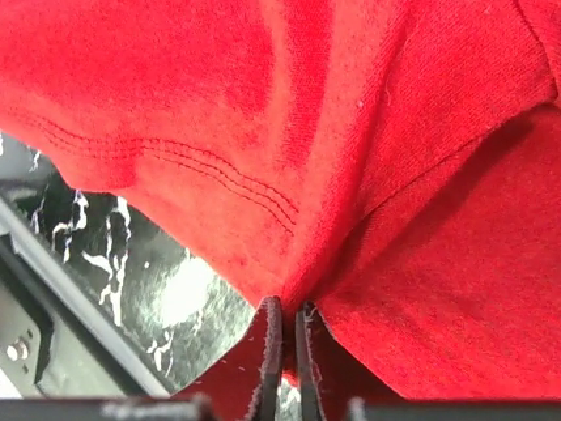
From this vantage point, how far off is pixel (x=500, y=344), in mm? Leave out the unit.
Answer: 135
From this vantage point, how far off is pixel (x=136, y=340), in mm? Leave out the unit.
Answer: 266
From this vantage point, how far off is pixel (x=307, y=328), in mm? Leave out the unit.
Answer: 113
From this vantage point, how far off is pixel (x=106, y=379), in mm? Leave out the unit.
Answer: 292
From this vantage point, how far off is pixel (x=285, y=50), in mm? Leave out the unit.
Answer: 142
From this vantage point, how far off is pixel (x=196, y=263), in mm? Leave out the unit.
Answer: 217
